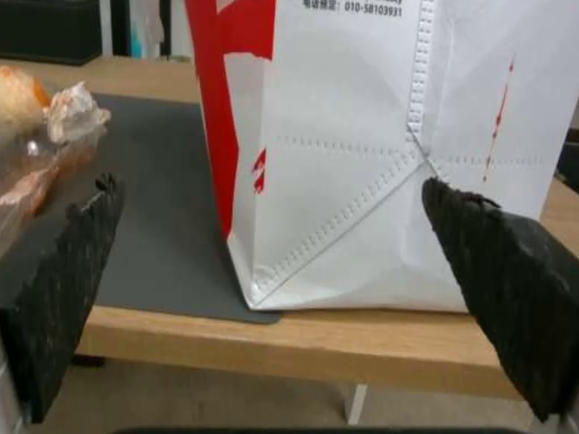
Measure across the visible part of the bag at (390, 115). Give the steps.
Real size: about 24.6 cm
Endpoints: (204, 115), (571, 115)
Size in the image = 571 - 204 = 367 px
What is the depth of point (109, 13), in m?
1.040
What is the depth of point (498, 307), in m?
0.092
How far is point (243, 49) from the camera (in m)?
0.231
